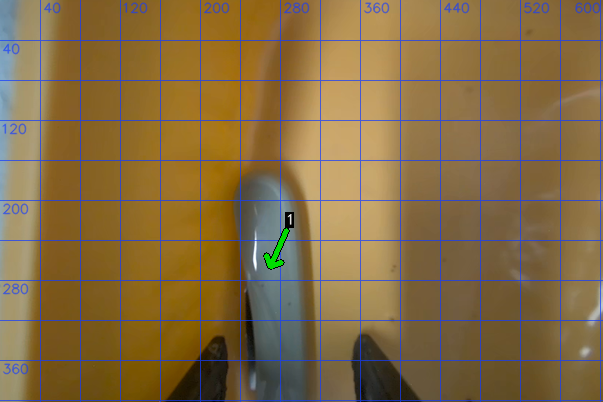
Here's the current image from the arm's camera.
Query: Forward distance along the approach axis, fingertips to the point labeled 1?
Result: 0.010 meters.
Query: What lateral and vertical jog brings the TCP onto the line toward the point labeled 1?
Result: Left: 0.005 meters, up: 0.030 meters.
